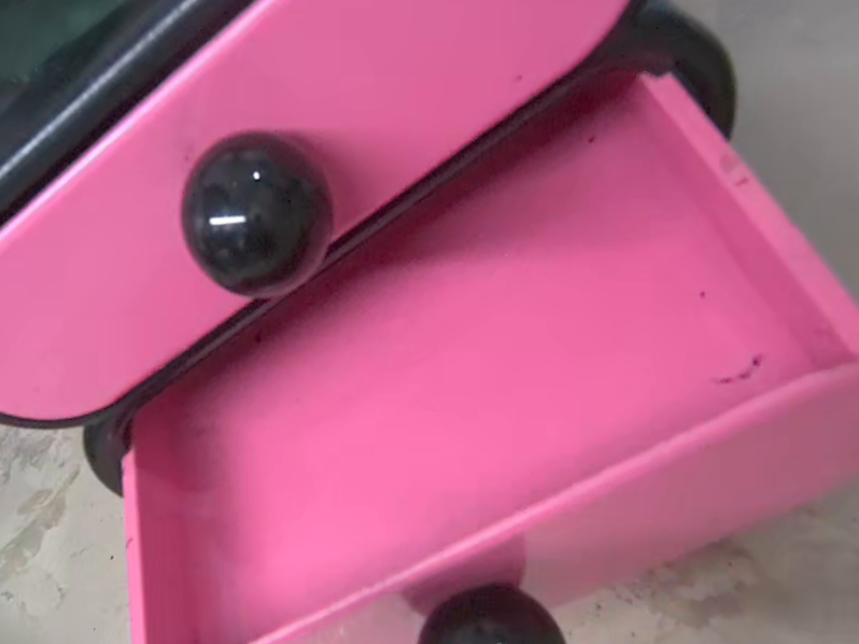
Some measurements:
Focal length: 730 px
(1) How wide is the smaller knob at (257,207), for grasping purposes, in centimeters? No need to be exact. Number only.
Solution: 3
